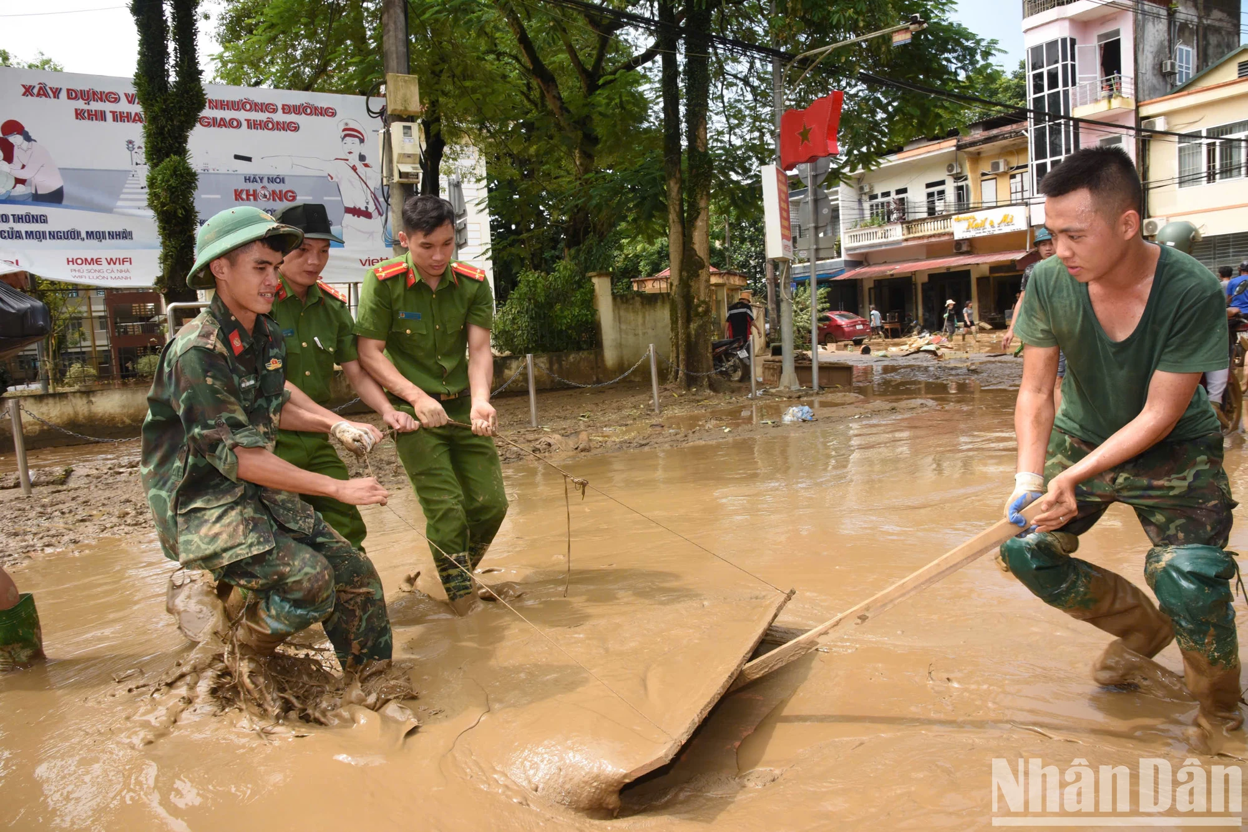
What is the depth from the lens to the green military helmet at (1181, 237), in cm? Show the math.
Edges: (1155, 238), (1201, 238)
Real span across the line of sight: about 32.7 cm
Span in the image = 1201 - 1155 = 46 px
Focal length: about 890 px
Depth = focal length * real span / span in the image = 890 * 32.7 / 46 = 632.7 cm
